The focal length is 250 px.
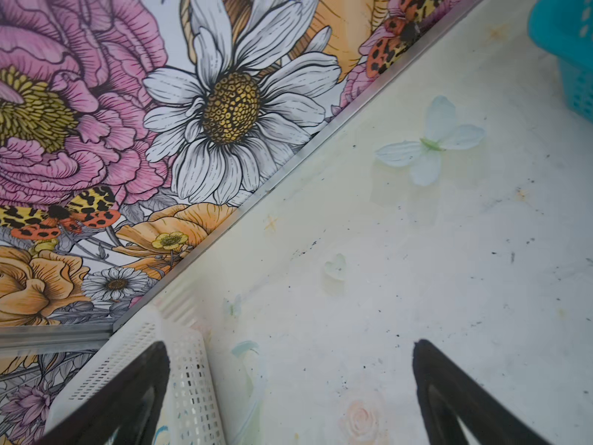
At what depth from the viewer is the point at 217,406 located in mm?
376

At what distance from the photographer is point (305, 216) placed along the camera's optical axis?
1.265 feet

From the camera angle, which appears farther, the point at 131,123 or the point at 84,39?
the point at 131,123

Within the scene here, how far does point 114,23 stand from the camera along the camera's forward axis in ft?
0.765

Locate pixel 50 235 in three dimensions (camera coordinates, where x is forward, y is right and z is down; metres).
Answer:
(0.383, -0.383, 0.018)

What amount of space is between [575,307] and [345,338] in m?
0.207

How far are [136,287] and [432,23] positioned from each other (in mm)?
742

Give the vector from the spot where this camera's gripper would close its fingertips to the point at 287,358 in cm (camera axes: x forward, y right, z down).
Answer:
(24.7, -1.1, 12.2)

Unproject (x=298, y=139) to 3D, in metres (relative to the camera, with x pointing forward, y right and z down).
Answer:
(0.434, 0.004, -0.136)

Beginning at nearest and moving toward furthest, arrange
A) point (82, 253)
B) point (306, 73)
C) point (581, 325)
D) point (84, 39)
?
1. point (581, 325)
2. point (84, 39)
3. point (306, 73)
4. point (82, 253)

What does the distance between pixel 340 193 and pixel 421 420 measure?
252 millimetres

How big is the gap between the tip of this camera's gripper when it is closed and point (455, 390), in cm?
5.3

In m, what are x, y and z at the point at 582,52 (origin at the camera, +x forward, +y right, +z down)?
(0.168, 0.193, -0.107)

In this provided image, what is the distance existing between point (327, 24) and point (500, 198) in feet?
0.903

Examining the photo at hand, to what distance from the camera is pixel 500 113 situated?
278 millimetres

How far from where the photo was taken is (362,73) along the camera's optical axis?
0.385 metres

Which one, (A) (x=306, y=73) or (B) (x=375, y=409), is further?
(A) (x=306, y=73)

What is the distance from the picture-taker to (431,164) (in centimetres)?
30.5

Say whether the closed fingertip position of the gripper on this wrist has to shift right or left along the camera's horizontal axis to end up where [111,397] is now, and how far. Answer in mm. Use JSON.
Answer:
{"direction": "left", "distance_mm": 48}

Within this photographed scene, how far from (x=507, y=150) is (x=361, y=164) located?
0.522ft

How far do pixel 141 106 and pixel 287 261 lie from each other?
0.884ft

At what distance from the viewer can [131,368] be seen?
0.079m

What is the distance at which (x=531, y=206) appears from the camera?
0.245m

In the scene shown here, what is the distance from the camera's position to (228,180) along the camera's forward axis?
438 mm

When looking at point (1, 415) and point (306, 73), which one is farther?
point (1, 415)

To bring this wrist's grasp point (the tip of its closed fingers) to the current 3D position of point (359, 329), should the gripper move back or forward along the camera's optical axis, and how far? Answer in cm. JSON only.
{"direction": "forward", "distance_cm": 20.6}

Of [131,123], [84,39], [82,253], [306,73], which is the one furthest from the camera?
[82,253]
